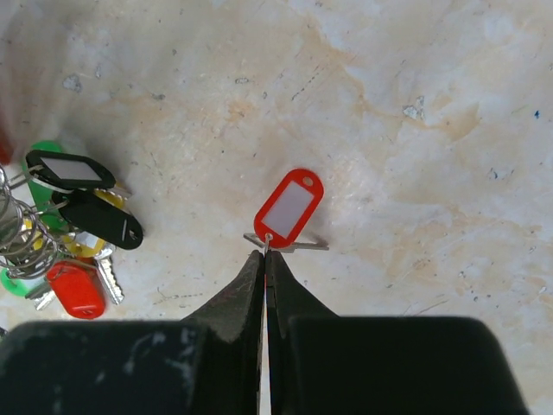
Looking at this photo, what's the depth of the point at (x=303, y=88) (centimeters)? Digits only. 16.6
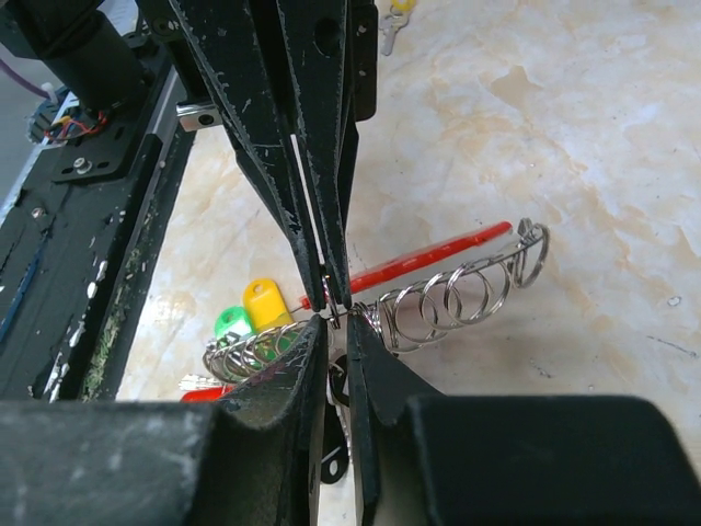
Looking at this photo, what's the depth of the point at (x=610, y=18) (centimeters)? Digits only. 29.1
